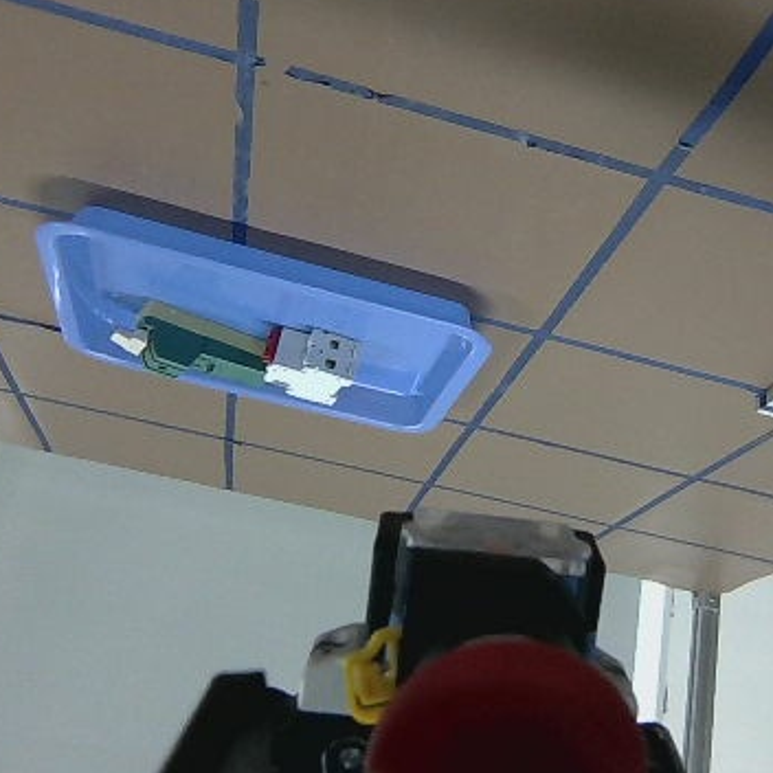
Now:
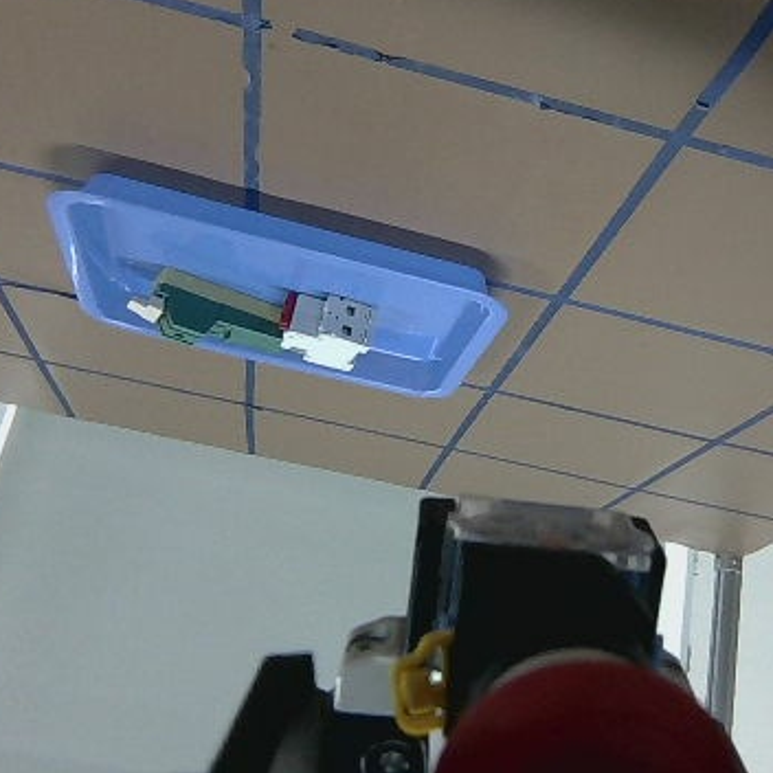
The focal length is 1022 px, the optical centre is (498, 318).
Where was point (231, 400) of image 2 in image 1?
[212, 435]
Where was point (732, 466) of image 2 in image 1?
[710, 503]
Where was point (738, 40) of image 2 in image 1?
[720, 83]
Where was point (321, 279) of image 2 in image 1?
[305, 313]
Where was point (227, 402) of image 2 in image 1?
[208, 437]
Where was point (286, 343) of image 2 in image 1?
[269, 376]
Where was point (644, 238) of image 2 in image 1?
[626, 274]
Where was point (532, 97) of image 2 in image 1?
[519, 135]
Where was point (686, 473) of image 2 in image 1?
[665, 509]
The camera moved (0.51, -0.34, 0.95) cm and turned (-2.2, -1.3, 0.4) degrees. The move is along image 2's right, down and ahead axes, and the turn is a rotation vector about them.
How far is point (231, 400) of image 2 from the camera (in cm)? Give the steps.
Match in image 1: (212, 435)
Lens distortion: small
Without the rotation = (212, 435) rotated by (2.2, 1.3, -0.4) degrees = (239, 397)
Shift in x = 239 - 231 = 8 px, too small to triangulate
Estimated depth: about 118.1 cm
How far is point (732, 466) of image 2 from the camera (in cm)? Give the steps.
Match in image 1: (710, 503)
Lens distortion: small
Without the rotation = (710, 503) rotated by (2.2, 1.3, -0.4) degrees = (734, 462)
Shift in y = 462 - 466 = -4 px, too small to triangulate
Estimated depth: about 111.8 cm
